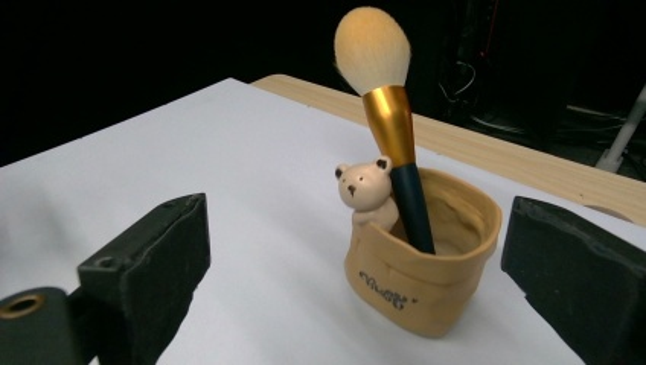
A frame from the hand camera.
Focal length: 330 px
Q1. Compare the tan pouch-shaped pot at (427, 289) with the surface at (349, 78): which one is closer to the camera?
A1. the tan pouch-shaped pot at (427, 289)

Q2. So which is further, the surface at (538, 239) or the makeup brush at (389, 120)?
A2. The makeup brush at (389, 120).

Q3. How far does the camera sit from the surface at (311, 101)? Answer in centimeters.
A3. Looks like 52.3 centimeters.

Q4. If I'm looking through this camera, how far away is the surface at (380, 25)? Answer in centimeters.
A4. Close to 18.6 centimeters.

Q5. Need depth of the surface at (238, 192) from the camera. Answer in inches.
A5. Around 13.0 inches.

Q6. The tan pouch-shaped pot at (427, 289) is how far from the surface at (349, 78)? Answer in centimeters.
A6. Close to 12.6 centimeters.

